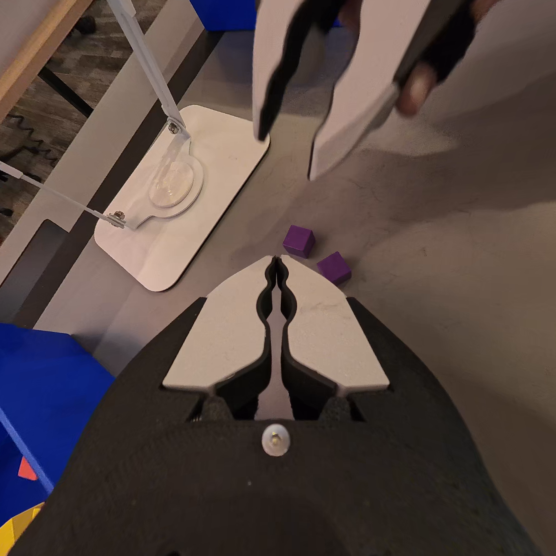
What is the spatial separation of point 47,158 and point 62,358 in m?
2.800

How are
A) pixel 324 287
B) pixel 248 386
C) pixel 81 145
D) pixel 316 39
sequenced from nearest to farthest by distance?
pixel 248 386 < pixel 324 287 < pixel 316 39 < pixel 81 145

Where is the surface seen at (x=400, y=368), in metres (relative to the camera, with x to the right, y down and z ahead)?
(0.036, 0.026, 0.068)

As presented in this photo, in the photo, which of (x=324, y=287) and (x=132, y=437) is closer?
(x=132, y=437)

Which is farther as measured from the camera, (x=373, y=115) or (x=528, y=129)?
(x=528, y=129)

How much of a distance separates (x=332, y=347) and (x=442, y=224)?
17.3cm

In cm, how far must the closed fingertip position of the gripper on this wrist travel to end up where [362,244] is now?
9.6

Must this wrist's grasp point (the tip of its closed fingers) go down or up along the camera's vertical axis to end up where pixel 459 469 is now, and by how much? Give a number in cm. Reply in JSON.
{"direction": "down", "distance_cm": 5.0}

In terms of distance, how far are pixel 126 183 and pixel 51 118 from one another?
120.63 inches

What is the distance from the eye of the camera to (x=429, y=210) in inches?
7.59

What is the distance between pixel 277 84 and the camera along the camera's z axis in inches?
5.17

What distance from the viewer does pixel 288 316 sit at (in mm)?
104

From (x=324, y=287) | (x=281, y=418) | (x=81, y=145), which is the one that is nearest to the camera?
(x=324, y=287)

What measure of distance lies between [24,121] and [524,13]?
3790 mm

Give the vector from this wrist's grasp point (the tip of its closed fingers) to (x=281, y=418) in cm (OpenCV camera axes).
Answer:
(0.3, 12.2, 4.3)

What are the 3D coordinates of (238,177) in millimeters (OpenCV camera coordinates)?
(-44, -112, 259)

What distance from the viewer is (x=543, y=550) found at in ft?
0.418

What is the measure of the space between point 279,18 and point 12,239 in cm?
49.8

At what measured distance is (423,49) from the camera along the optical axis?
0.302 feet

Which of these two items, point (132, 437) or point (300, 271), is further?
point (300, 271)

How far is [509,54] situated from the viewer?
0.207 metres

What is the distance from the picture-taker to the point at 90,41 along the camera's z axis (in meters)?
2.420

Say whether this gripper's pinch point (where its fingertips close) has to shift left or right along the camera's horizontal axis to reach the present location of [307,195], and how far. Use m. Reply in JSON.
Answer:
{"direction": "right", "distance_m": 0.030}

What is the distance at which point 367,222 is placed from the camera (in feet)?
0.676

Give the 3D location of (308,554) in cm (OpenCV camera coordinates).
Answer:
(0.5, 4.3, 3.6)

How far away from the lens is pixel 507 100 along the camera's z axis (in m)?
0.197

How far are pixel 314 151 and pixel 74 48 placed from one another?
401.0cm
